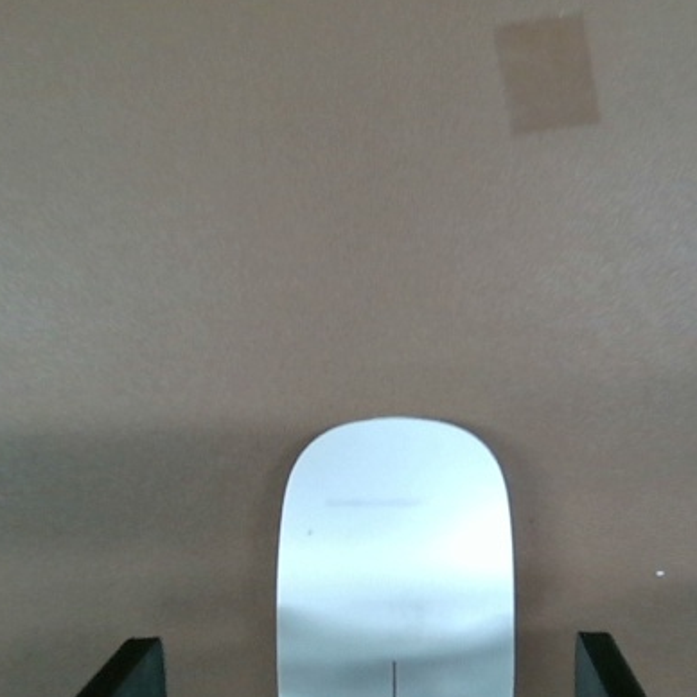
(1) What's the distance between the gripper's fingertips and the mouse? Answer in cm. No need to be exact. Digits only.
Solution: 2
